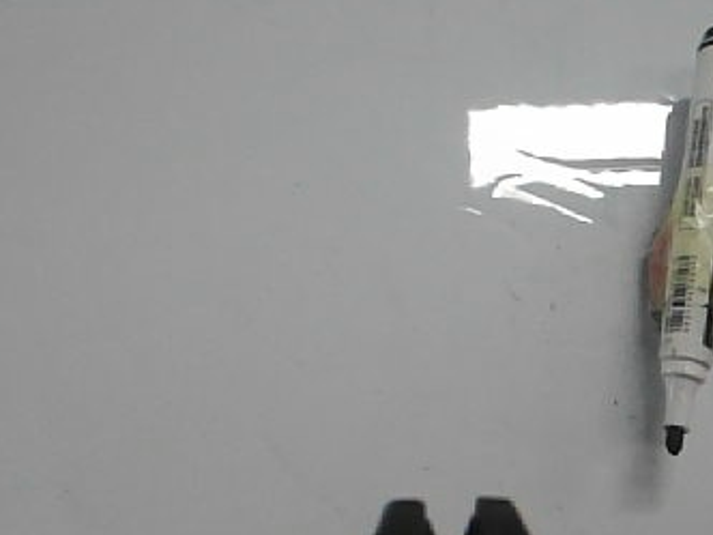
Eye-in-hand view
The distance between the camera and point (x=271, y=364) comes out to 0.32 m.
A straight line from point (x=675, y=170) to the marker pen at (x=703, y=243) would be 0.04 m long.
Point (x=271, y=364) lies at a distance from point (x=250, y=460) of about 0.03 m.
A straight line from point (x=709, y=263) to point (x=308, y=1) would be 0.16 m long.
The distance of point (x=563, y=76) from point (x=284, y=233) is about 0.11 m.
